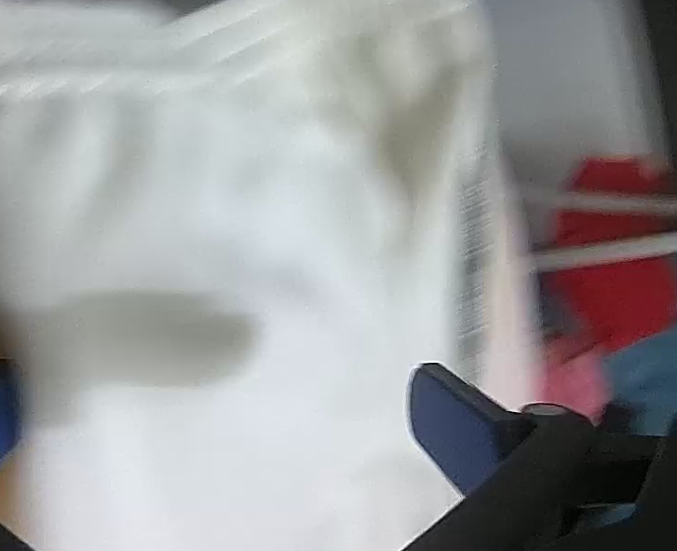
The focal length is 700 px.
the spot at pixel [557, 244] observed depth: 4.9 ft.
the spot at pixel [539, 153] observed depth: 6.0 ft.
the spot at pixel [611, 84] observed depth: 5.6 ft.
